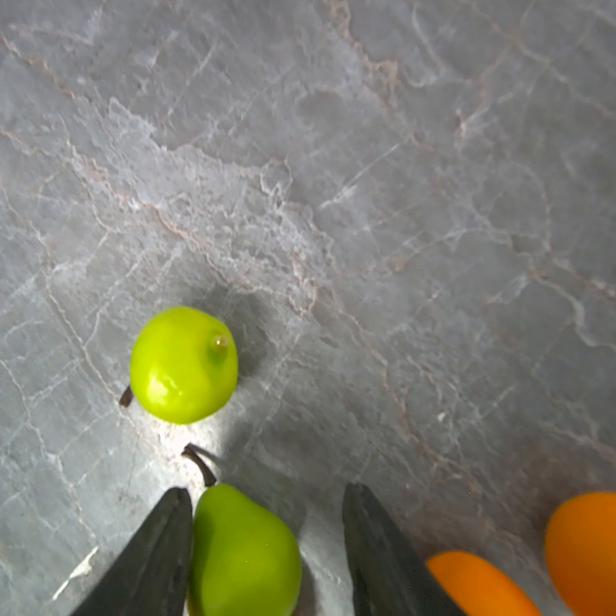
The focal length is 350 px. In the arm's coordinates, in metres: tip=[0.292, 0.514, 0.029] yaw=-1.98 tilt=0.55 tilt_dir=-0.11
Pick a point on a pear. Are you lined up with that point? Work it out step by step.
Pear: pixel (247, 553)
Where the gripper would land: (268, 504)
Error right in the image ≈ -0.004 m
Error up in the image ≈ -0.007 m
Image right, in the arm's axes = (cos(yaw), sin(yaw)) = (cos(-1.98), sin(-1.98)) = (-0.398, -0.917)
Image up, in the arm's axes = (-sin(yaw), cos(yaw)) = (0.917, -0.398)
Move = error right × image right + error up × image up = -0.004 × (-0.398, -0.917) + (-0.007) × (0.917, -0.398) = (-0.005, 0.006) m
Target = tip + move = (0.292, 0.514) + (-0.005, 0.006) = (0.287, 0.520) m
Length of the move = √((-0.005)² + 0.006²) = 0.008 m
Lined up (within 0.02 m)? 0.008 < 0.02, so yes
